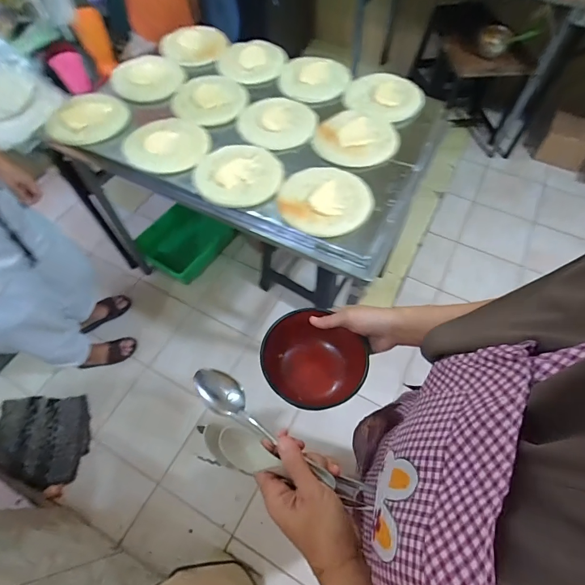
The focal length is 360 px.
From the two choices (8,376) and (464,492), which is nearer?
(464,492)

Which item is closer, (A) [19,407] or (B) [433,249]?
(A) [19,407]

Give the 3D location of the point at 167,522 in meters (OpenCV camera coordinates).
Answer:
(-0.404, 0.746, 1.152)

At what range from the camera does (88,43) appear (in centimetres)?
121.4

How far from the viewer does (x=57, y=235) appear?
3.382 ft

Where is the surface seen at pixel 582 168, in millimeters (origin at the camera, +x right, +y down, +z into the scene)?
(1657, -708, 2035)

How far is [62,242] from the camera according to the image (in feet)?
3.416

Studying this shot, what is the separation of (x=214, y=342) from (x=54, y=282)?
61.2 centimetres

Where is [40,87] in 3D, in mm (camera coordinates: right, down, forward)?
(-794, -646, 1122)

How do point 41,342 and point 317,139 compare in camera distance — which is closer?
point 317,139

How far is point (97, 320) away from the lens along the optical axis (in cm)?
145.7

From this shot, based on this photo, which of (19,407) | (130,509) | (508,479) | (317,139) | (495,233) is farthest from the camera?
(495,233)

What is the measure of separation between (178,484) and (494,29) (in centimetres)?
243.9

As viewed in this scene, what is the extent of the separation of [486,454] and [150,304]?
1.611 m

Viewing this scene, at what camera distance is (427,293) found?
1.627 m

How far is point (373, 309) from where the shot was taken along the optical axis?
1.591ft

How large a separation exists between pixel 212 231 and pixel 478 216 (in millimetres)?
1342

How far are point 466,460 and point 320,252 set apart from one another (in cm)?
58.7

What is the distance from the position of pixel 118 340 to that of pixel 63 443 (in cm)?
40.4

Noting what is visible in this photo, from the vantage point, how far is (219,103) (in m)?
1.005

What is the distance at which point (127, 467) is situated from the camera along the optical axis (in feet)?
4.127

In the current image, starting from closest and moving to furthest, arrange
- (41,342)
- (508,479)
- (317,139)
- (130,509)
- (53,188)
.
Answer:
1. (508,479)
2. (317,139)
3. (41,342)
4. (130,509)
5. (53,188)

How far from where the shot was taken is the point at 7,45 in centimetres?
114.6
